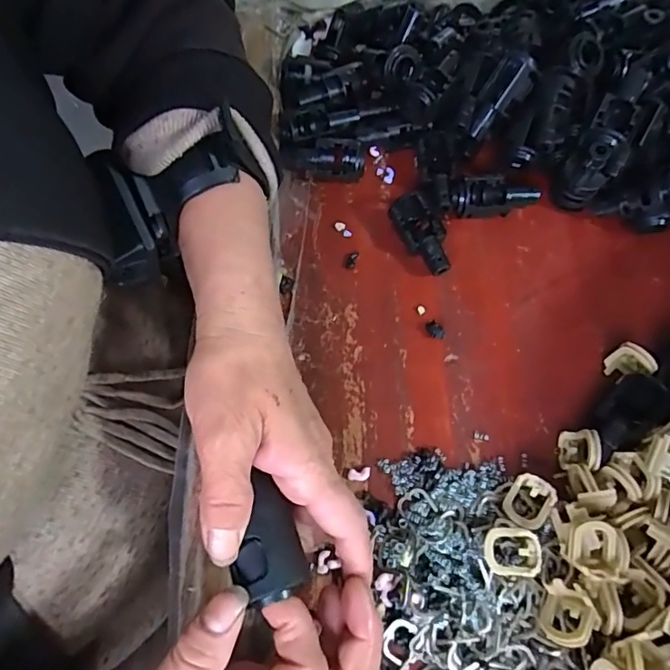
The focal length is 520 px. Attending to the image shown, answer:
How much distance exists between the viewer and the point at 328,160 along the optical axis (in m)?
0.353

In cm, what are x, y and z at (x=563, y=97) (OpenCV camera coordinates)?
(13.8, -14.4, 31.4)

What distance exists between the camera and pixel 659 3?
0.346m

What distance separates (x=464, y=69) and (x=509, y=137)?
52 mm

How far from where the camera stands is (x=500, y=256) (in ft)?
1.089

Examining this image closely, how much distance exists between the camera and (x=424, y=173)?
0.340 m

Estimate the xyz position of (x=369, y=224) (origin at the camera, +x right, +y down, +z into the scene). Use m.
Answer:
(0.023, -0.073, 0.343)

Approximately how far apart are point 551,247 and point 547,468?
142 millimetres

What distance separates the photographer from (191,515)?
26.5cm

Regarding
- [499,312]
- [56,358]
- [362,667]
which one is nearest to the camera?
[56,358]

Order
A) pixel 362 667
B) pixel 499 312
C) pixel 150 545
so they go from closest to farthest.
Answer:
pixel 362 667, pixel 150 545, pixel 499 312

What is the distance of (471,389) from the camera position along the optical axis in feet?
0.994

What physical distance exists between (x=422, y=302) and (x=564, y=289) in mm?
89

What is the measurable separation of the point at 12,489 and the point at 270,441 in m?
0.090

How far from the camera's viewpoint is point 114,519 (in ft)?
0.865

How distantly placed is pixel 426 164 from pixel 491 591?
0.257 metres

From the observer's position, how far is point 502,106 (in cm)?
32.4

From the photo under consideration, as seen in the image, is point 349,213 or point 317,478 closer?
point 317,478

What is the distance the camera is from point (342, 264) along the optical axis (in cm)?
33.3

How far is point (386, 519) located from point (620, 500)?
120 mm

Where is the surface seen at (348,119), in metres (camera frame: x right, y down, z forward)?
(0.009, -0.149, 0.359)

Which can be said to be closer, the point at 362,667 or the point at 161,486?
the point at 362,667

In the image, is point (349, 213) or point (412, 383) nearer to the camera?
point (412, 383)
